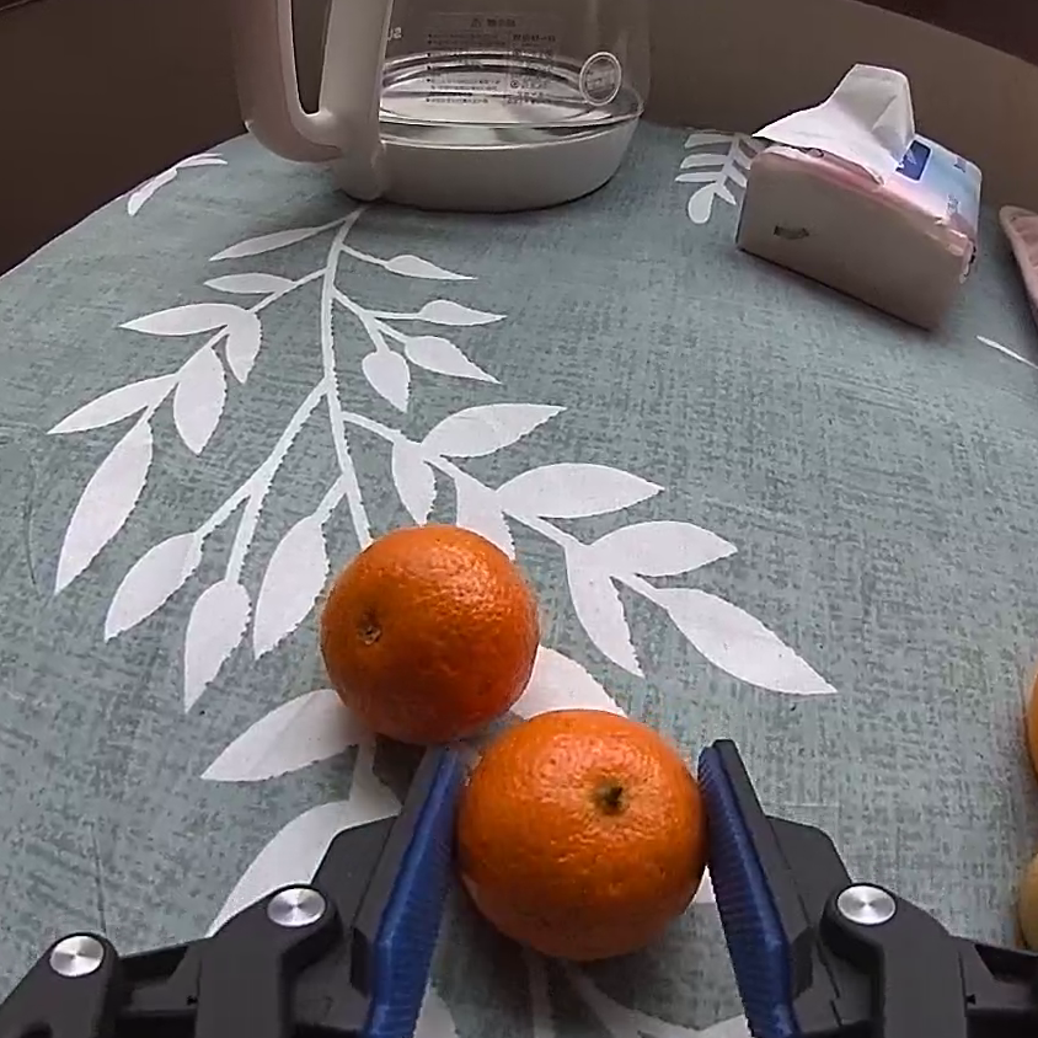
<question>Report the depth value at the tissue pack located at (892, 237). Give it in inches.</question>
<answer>9.9 inches</answer>
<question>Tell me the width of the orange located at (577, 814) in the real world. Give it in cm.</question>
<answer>3.6 centimeters</answer>
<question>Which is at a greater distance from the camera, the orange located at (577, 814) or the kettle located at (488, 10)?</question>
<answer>the kettle</answer>
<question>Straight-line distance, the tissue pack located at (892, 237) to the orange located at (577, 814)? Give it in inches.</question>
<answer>9.8 inches</answer>
